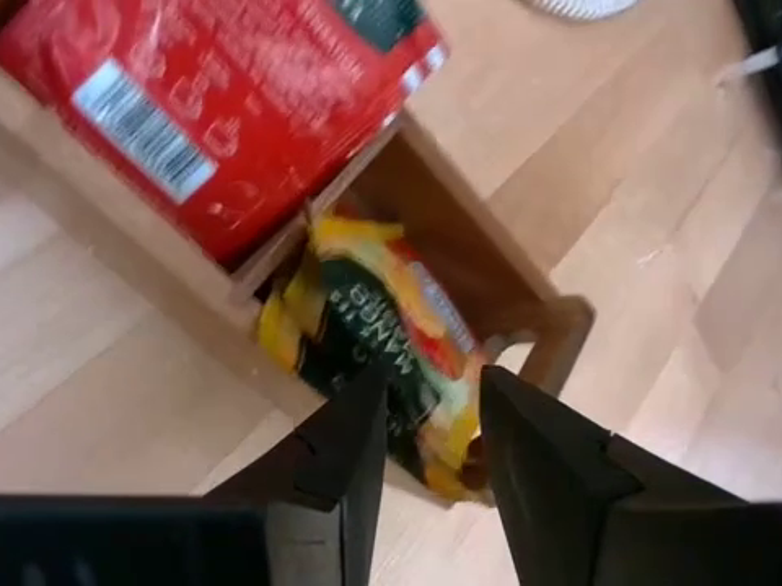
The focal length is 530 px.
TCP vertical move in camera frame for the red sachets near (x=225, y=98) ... up
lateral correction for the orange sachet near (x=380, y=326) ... left by 0.009 metres
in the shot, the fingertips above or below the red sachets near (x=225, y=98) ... below
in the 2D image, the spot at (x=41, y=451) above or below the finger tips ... below
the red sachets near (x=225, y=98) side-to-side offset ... left by 0.044 metres
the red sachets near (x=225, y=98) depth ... 0.119 metres
